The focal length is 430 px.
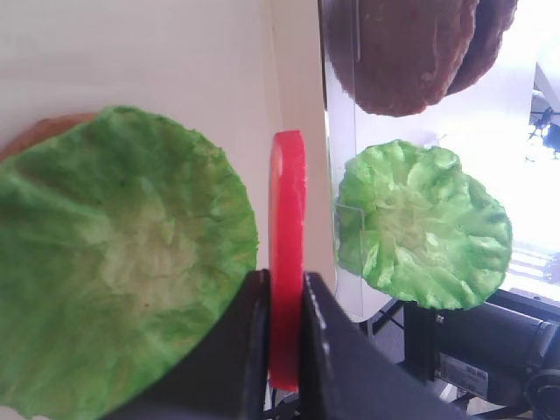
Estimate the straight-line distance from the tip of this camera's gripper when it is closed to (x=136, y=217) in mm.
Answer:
74

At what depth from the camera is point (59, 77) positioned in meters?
0.154

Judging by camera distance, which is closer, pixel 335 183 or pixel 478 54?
pixel 478 54

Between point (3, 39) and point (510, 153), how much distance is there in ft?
1.838

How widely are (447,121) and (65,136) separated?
1.117ft

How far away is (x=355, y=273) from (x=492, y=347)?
0.678 ft

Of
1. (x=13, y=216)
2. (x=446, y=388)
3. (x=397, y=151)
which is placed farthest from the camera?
(x=446, y=388)

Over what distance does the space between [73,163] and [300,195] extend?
0.084m

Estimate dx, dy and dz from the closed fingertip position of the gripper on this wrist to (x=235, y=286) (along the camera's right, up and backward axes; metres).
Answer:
(-0.023, -0.018, -0.083)

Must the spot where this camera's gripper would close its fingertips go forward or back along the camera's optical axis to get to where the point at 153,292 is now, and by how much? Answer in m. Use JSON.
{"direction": "forward", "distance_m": 0.054}

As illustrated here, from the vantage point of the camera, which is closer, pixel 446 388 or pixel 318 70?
pixel 318 70

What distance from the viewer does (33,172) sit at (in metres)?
0.135

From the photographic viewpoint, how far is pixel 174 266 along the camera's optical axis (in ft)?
0.590

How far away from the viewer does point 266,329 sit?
0.096 m

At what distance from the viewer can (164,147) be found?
0.167 metres

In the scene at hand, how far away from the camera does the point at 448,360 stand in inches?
17.81

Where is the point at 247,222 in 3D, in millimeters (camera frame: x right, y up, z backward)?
(-16, -15, -203)

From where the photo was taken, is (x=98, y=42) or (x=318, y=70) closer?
(x=98, y=42)

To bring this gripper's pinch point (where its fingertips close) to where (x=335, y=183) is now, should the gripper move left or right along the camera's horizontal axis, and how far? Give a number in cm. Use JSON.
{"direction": "right", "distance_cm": 3.4}

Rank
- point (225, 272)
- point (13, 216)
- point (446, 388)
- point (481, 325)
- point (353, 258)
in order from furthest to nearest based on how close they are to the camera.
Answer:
point (446, 388) → point (481, 325) → point (353, 258) → point (225, 272) → point (13, 216)

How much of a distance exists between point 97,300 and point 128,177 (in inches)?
1.84

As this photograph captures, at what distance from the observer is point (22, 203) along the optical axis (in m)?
0.133

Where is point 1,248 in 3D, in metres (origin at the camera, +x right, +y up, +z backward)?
(-0.086, -0.018, -0.133)

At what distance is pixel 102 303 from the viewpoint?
0.161 m

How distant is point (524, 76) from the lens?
0.522 meters

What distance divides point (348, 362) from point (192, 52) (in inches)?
6.08

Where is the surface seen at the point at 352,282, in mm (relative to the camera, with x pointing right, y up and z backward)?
(53, -67, -317)
